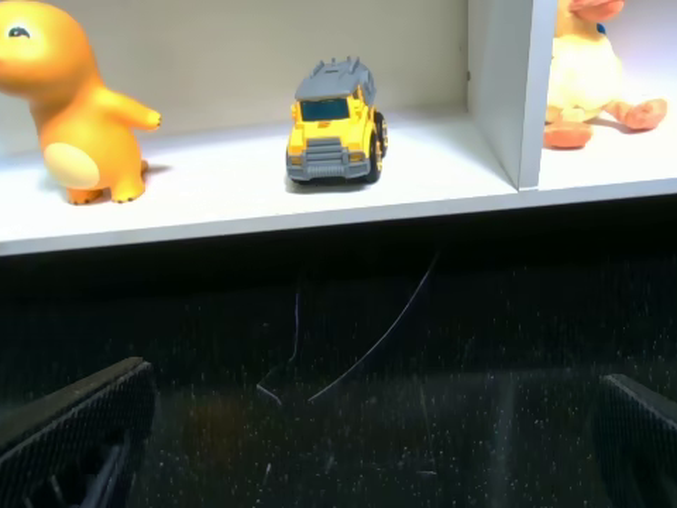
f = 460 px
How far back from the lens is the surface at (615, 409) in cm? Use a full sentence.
From the viewpoint of this photo, the surface at (615, 409) is 8.8 centimeters away.

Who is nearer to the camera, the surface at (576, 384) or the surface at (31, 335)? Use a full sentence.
Of the surface at (576, 384) and the surface at (31, 335), the lower depth value goes to the surface at (576, 384).

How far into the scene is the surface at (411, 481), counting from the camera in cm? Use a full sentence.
In camera coordinates, the surface at (411, 481) has a depth of 23.1 centimeters.

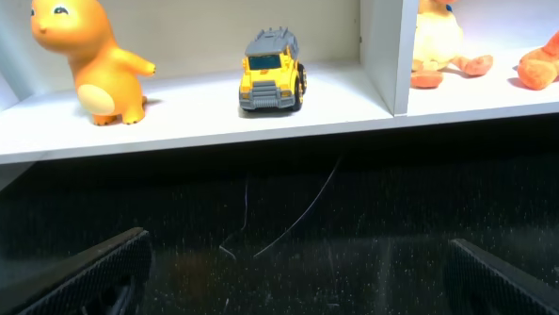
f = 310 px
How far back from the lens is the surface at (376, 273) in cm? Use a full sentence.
From the viewpoint of this photo, the surface at (376, 273) is 25.2 centimeters away.

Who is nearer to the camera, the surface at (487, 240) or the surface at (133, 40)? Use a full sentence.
Of the surface at (487, 240) and the surface at (133, 40), the lower depth value goes to the surface at (487, 240).

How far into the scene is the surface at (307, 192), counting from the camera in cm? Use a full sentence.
In camera coordinates, the surface at (307, 192) has a depth of 35.0 centimeters.

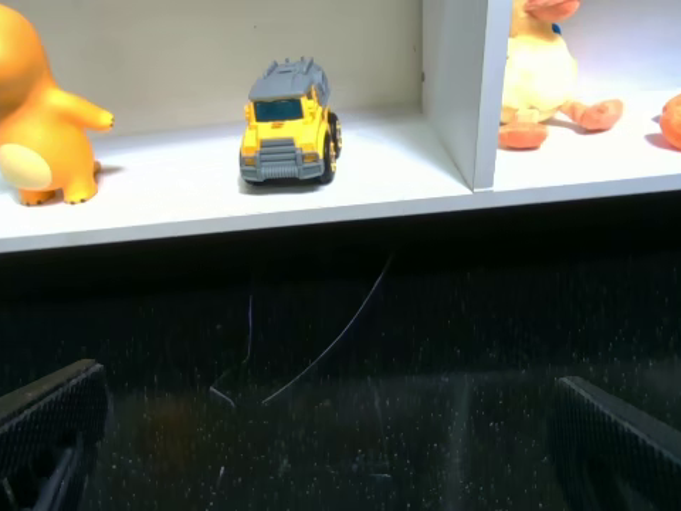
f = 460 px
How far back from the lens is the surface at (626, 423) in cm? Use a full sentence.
From the viewpoint of this photo, the surface at (626, 423) is 7.8 centimeters away.

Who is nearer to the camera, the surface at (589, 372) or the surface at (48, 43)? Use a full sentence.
Of the surface at (589, 372) and the surface at (48, 43), the lower depth value goes to the surface at (589, 372).

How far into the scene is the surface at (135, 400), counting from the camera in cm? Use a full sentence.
In camera coordinates, the surface at (135, 400) has a depth of 28.8 centimeters.

